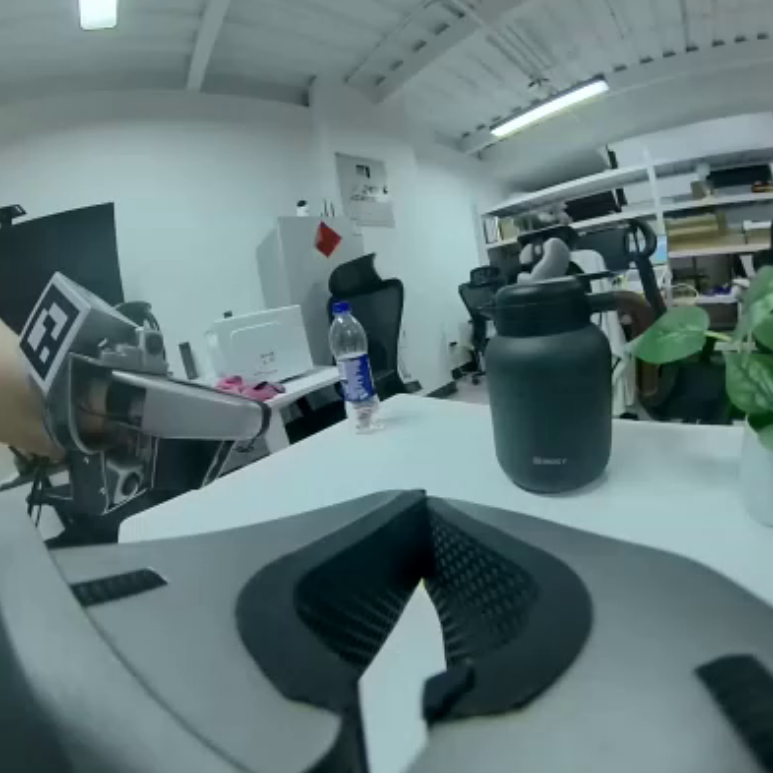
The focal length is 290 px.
**Question:** I'm curious how wide the dark jug is.
**Answer:** It measures about 121 mm.

**Question:** the depth at the dark jug?
**Answer:** Estimated at 259 mm.

